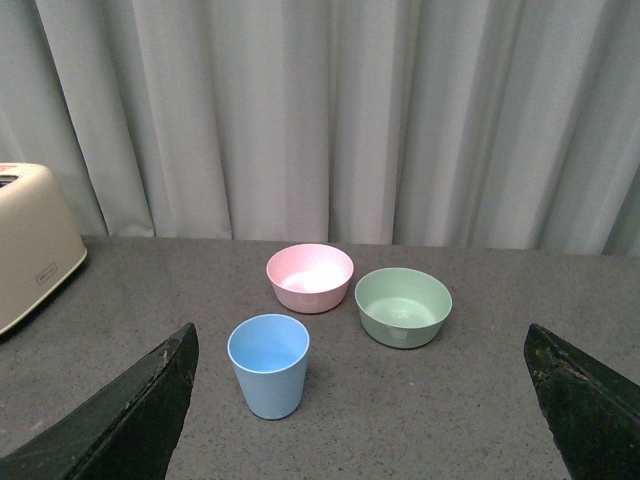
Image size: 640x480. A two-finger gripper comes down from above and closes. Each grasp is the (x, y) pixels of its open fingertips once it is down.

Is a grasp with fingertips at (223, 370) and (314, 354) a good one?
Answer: Yes

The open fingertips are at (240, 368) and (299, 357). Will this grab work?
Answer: No

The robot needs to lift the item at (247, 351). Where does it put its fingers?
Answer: [[223, 368], [316, 357]]

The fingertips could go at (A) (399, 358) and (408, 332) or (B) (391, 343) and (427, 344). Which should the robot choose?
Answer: A

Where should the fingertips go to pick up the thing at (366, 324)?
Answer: [[413, 359], [417, 325]]

